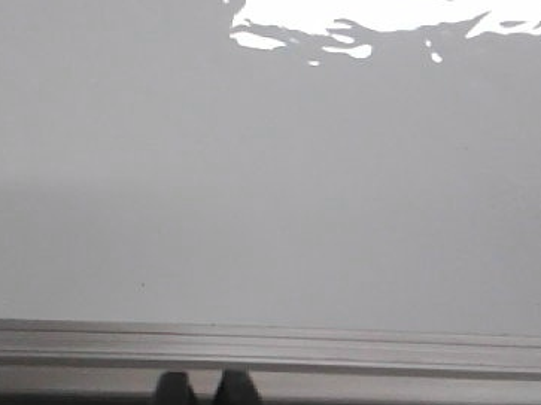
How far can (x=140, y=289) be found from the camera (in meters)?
0.186

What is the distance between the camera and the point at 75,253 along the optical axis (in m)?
0.186

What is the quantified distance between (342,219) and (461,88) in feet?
0.157

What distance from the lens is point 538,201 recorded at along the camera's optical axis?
19.8cm

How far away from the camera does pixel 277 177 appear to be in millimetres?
193

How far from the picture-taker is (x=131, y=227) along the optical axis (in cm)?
18.8

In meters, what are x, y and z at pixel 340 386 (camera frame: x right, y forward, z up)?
(0.017, 0.181, -0.045)

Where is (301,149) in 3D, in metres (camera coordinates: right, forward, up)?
(0.008, 0.195, 0.014)

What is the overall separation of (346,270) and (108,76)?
81mm

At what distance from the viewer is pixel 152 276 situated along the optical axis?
0.613 feet

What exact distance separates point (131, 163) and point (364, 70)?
0.067 metres

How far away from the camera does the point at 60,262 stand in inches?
7.29

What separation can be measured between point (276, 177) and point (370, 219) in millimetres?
27

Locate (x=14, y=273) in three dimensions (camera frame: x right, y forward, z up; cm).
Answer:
(-6.6, 18.4, -1.8)

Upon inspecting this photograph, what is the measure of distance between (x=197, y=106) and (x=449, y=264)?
7.7 cm

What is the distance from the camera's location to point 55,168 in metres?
0.189

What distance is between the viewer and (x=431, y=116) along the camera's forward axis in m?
0.200

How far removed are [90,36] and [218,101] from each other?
0.128 feet
